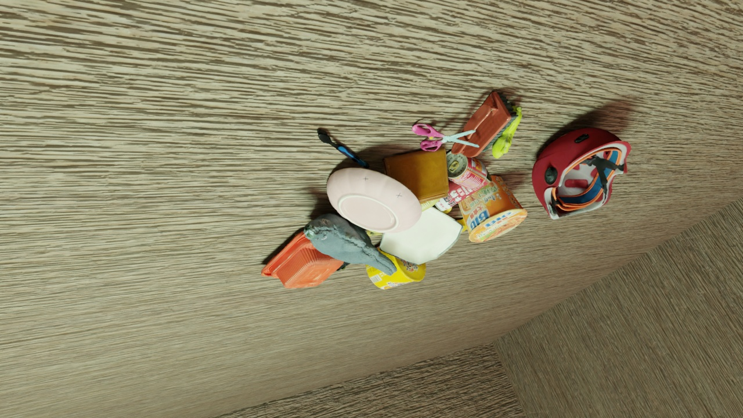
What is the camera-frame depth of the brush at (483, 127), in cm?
99.7
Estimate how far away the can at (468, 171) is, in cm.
111.4
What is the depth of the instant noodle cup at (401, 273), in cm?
139.3
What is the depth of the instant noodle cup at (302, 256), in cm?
124.4
